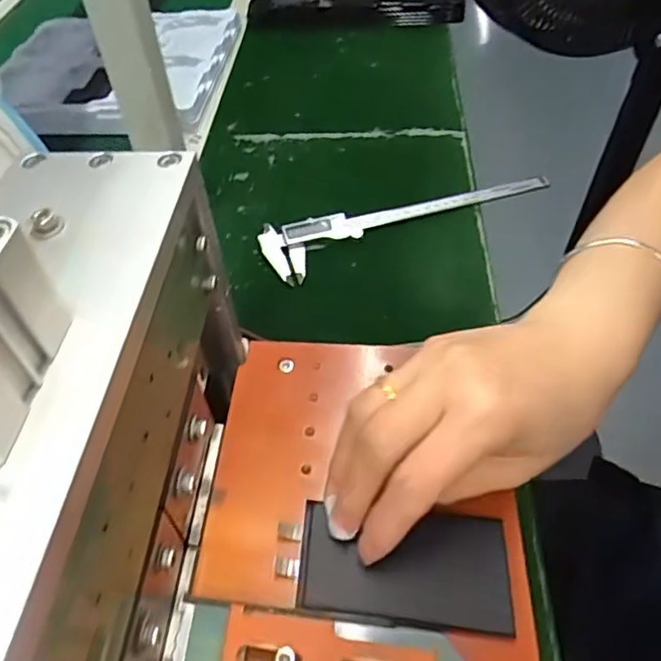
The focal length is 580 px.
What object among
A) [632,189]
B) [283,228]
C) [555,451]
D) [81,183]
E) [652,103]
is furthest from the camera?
[652,103]

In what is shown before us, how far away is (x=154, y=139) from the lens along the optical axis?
51.3cm

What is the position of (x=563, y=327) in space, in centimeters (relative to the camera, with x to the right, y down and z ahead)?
(10.8, -0.2, 28.2)

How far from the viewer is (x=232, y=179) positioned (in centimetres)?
60.3

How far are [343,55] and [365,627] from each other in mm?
707

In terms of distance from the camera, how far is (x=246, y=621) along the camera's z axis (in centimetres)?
23.8

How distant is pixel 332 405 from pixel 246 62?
0.614 m

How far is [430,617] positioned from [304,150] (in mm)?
497

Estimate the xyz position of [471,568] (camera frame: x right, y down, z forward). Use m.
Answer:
(0.059, 0.100, 0.263)

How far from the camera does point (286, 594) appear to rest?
253 mm

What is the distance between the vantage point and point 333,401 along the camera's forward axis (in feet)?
1.015

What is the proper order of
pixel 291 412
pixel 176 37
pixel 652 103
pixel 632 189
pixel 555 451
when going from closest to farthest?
pixel 555 451 → pixel 291 412 → pixel 632 189 → pixel 652 103 → pixel 176 37

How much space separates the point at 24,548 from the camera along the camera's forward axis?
139 mm

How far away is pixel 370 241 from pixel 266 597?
1.150ft

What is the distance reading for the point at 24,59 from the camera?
0.732 meters

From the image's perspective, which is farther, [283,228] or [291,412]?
[283,228]

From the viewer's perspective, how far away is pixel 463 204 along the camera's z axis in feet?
1.850

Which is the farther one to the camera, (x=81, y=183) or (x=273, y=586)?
(x=273, y=586)

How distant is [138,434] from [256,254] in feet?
1.145

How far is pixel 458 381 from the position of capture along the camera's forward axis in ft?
0.771

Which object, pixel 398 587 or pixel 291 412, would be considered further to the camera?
pixel 291 412

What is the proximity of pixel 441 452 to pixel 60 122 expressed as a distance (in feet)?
2.053

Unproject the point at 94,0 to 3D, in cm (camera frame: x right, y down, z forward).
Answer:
(-19.0, -26.5, 42.8)
